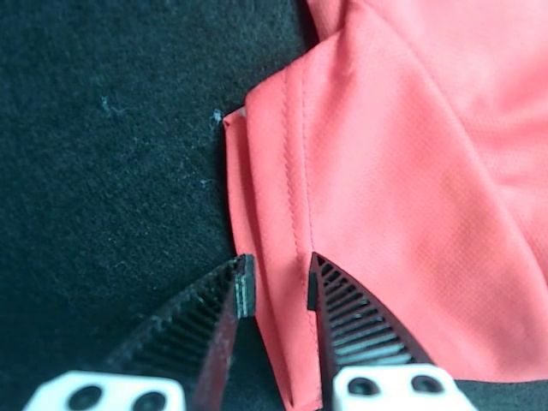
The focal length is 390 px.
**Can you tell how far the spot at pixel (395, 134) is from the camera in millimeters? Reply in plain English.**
Maybe 120mm.

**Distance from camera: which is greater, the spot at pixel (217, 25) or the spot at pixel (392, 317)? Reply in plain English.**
The spot at pixel (217, 25) lies farther out.

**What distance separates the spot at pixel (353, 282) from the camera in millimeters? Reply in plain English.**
Maybe 108mm.

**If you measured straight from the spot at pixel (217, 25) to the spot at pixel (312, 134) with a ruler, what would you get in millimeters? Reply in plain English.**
Approximately 44mm.

